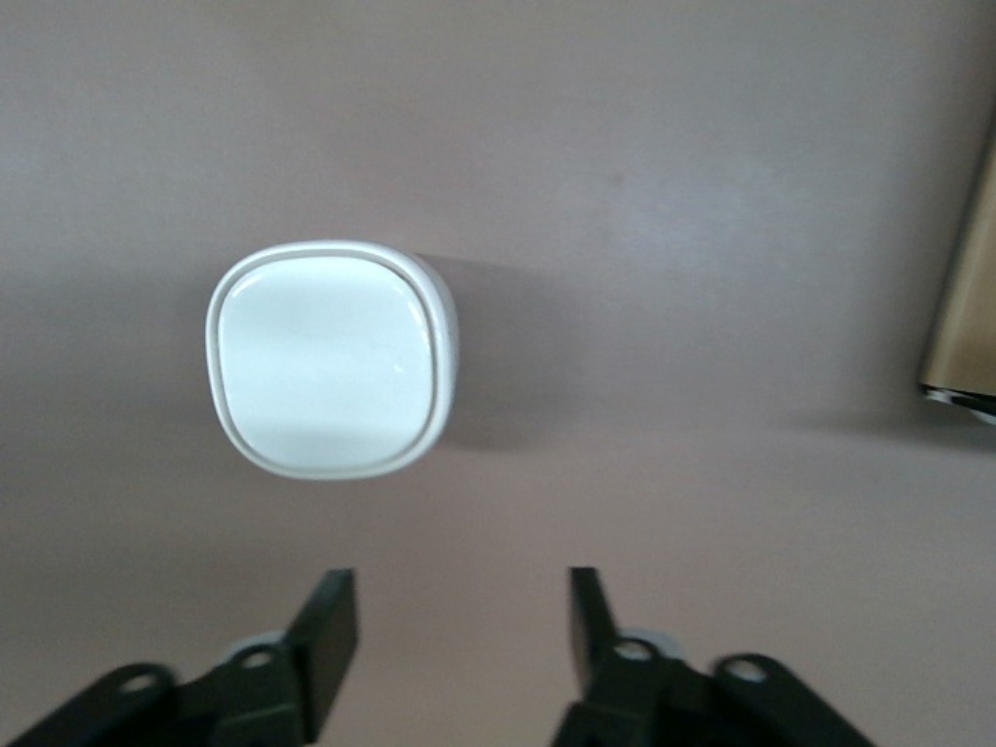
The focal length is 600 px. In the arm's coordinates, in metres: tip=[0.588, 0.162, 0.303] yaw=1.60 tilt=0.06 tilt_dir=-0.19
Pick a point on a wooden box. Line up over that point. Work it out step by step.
Wooden box: at (968, 304)
Going straight down, the gripper lands at: (499, 368)
Error right in the picture ~ 0.335 m
Error up in the picture ~ 0.045 m
Picture right, in the arm's axes = (cos(yaw), sin(yaw)) = (cos(1.60), sin(1.60)) = (-0.029, 1.000)
Picture up, in the arm's axes = (-sin(yaw), cos(yaw)) = (-1.000, -0.029)
Move = error right * picture right + error up * picture up = 0.335 * (-0.029, 1.000) + 0.045 * (-1.000, -0.029) = (-0.055, 0.334) m
Goal = tip + move = (0.588, 0.162) + (-0.055, 0.334) = (0.533, 0.496) m
Length of the move = sqrt((-0.055)**2 + 0.334**2) = 0.338 m
Lined up before the move (within 0.02 m)? 0.338 >= 0.02, so no
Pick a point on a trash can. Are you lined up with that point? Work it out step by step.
Trash can: at (330, 358)
Going straight down, the gripper lands at: (499, 368)
Error right in the picture ~ -0.086 m
Error up in the picture ~ 0.031 m
Picture right, in the arm's axes = (cos(yaw), sin(yaw)) = (cos(1.60), sin(1.60)) = (-0.029, 1.000)
Picture up, in the arm's axes = (-sin(yaw), cos(yaw)) = (-1.000, -0.029)
Move = error right * picture right + error up * picture up = -0.086 * (-0.029, 1.000) + 0.031 * (-1.000, -0.029) = (-0.029, -0.087) m
Goal = tip + move = (0.588, 0.162) + (-0.029, -0.087) = (0.559, 0.075) m
Length of the move = sqrt((-0.029)**2 + (-0.087)**2) = 0.092 m
Lined up (within 0.02 m)? 0.092 >= 0.02, so no
